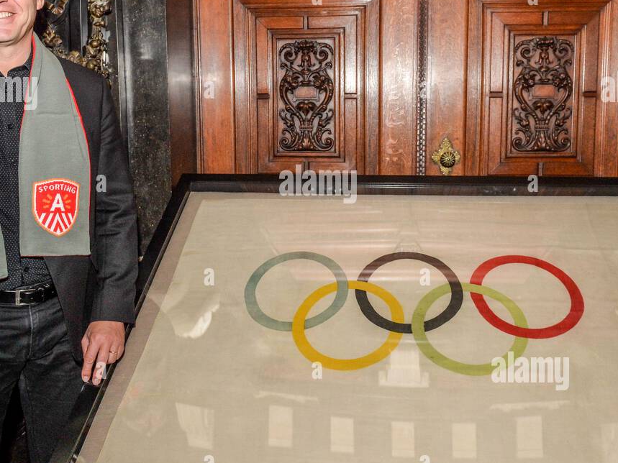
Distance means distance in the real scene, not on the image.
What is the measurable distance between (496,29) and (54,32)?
1739 millimetres

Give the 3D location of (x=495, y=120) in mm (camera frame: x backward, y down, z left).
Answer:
(-2603, -461, -773)

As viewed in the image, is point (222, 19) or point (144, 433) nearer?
point (144, 433)

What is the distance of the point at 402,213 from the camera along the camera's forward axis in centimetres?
187

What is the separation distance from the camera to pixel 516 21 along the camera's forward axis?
253cm

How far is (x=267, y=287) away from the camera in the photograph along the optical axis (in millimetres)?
1732

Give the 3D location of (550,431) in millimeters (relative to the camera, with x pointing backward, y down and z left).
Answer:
(-1370, 432, -523)

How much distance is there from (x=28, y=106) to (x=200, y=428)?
2.84 ft

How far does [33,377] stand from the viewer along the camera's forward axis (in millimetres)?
1637

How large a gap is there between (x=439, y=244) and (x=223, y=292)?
2.03ft

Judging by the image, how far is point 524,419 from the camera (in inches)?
54.8

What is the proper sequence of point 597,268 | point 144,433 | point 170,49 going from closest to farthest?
1. point 144,433
2. point 597,268
3. point 170,49

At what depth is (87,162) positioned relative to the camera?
5.26 feet

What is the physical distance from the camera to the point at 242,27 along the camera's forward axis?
2.67m

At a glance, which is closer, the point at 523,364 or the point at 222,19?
the point at 523,364

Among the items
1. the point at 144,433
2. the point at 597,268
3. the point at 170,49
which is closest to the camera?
the point at 144,433

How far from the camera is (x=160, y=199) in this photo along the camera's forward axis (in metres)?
2.57

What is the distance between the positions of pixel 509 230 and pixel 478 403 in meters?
0.57

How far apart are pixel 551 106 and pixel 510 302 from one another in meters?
1.25

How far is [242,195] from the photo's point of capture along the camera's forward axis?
195 cm

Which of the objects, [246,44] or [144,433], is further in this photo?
[246,44]

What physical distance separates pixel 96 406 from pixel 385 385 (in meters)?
0.66

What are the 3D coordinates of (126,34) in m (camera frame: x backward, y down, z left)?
(-2.47, -0.77, 0.71)
